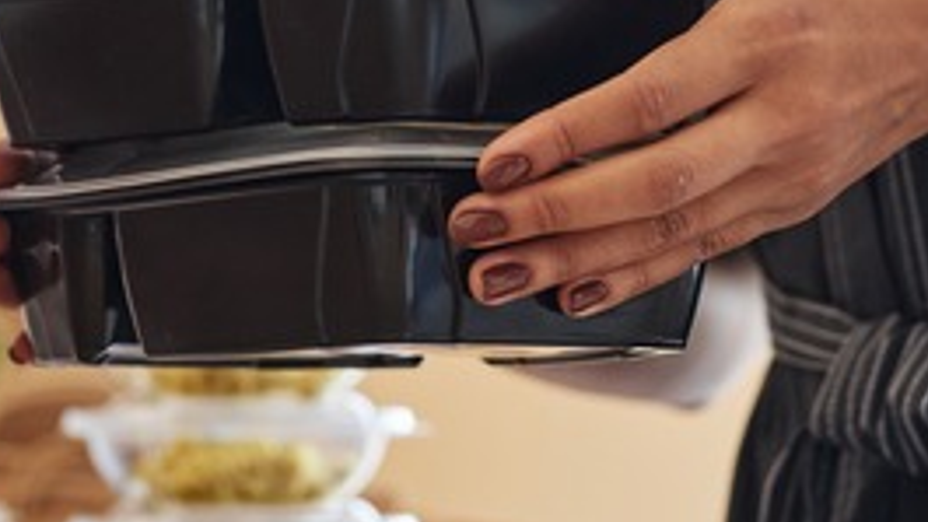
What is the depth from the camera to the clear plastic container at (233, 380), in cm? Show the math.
Edges: (131, 382), (357, 382)
Physical span across the line of sight ≈ 14.5 cm
Span in the image = 357 - 131 = 226 px
Focal length ≈ 2980 px
Depth = focal length · physical span / span in the image = 2980 · 14.5 / 226 = 191.2 cm
